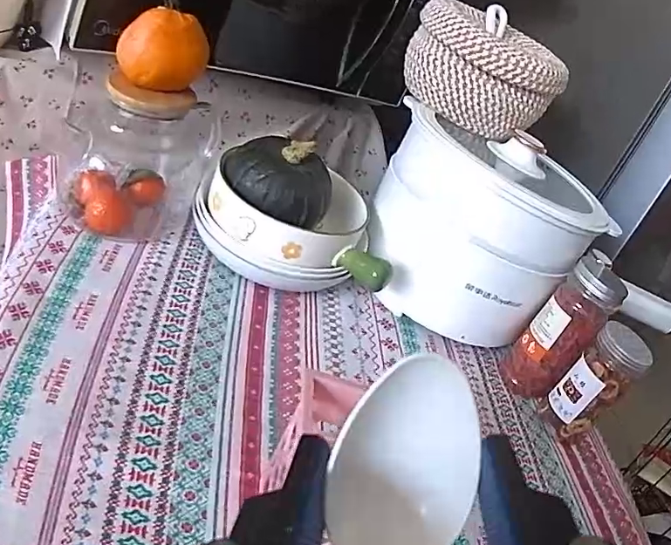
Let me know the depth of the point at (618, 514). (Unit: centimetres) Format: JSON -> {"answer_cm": 40.1}
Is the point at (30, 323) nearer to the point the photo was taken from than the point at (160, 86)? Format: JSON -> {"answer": true}
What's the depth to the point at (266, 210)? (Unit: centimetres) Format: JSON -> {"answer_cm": 44.4}
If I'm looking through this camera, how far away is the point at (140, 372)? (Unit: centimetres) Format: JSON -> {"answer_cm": 34.6}
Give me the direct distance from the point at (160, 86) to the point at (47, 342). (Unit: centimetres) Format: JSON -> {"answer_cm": 21.9}
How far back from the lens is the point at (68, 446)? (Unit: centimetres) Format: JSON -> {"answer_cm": 27.6}
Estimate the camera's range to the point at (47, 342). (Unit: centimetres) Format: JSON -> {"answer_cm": 32.9}
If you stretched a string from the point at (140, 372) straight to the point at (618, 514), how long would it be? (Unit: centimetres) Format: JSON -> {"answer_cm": 42.0}
